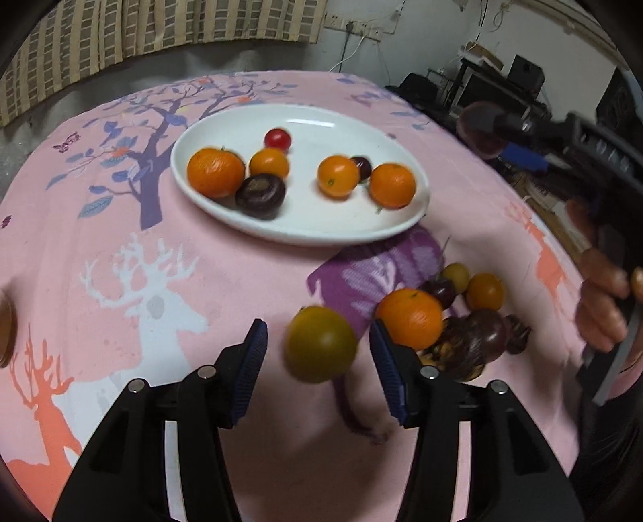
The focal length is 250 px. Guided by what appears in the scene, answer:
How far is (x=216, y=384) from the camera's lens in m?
0.071

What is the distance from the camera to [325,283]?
171 mm

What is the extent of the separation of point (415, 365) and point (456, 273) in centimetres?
12.5

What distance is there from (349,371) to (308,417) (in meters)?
0.038

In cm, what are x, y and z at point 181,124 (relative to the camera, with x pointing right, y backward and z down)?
(-19.9, -27.8, -20.5)

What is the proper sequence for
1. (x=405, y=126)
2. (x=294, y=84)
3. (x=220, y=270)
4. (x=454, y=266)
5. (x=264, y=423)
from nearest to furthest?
(x=264, y=423) → (x=220, y=270) → (x=454, y=266) → (x=405, y=126) → (x=294, y=84)

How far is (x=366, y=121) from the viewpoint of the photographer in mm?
380

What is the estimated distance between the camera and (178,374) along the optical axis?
11.5 centimetres

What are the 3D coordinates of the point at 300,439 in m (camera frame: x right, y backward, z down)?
(-0.010, -0.109, 0.094)

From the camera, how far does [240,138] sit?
253mm

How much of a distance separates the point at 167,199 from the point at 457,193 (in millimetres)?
342

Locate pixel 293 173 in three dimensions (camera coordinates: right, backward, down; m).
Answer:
(-0.024, -0.234, -0.091)

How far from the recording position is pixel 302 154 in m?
0.260

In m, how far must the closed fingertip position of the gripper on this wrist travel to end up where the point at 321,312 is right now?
0.011

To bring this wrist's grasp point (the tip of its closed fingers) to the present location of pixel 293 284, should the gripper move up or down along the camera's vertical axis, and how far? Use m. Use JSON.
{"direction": "up", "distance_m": 0.021}

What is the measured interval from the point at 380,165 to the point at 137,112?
421 mm

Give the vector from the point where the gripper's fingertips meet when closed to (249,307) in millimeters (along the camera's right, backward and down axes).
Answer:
(-42, -18, -8)

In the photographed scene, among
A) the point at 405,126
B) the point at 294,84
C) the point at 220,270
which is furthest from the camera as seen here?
the point at 294,84

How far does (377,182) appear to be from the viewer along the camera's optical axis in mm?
208

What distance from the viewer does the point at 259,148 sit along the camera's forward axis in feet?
0.826

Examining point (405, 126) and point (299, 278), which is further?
point (405, 126)

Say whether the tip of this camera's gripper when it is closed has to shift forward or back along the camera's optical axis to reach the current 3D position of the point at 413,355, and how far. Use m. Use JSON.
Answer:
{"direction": "back", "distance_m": 0.043}

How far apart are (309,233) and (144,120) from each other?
0.369m

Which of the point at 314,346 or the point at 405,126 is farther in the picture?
the point at 405,126

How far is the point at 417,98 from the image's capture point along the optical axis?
37.88 inches

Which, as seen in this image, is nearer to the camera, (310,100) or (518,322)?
(518,322)

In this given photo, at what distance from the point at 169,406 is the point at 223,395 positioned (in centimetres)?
2.1
